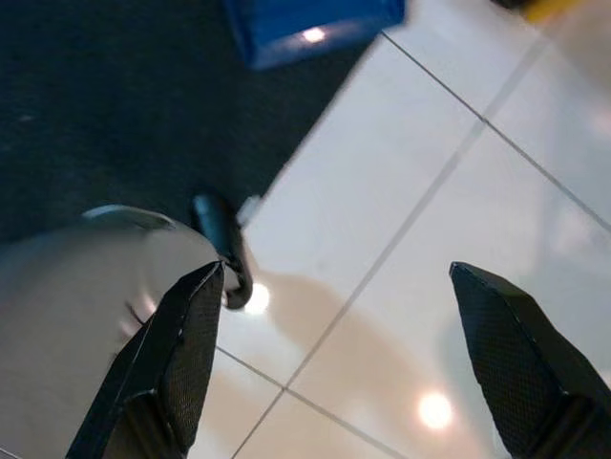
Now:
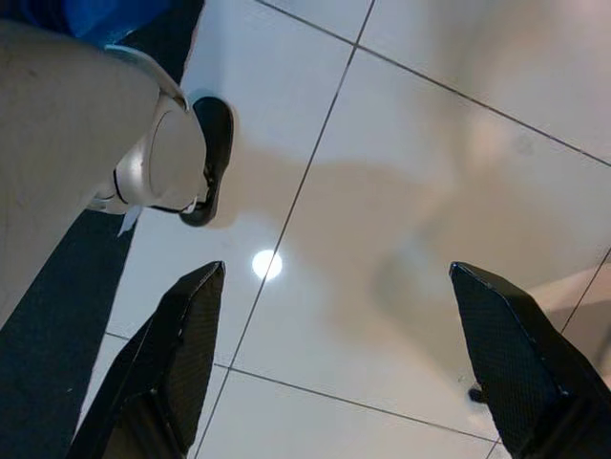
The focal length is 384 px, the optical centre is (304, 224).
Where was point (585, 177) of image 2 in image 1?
out of view
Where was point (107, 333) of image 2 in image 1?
hidden
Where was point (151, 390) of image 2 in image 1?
on the gripper
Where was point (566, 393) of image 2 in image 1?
on the gripper
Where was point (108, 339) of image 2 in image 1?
hidden
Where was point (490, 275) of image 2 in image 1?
on the gripper
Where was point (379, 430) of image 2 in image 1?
out of view
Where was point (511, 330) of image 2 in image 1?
on the gripper
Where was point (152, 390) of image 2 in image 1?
on the gripper
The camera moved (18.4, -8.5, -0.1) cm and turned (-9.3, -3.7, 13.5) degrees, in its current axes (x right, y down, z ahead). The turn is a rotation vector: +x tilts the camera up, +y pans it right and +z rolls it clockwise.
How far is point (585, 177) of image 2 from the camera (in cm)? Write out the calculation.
Match in image 1: out of view, so can't triangulate
Depth ≈ 70.3 cm
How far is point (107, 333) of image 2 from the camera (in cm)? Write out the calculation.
Match in image 1: hidden, so can't triangulate
Depth ≈ 65.2 cm
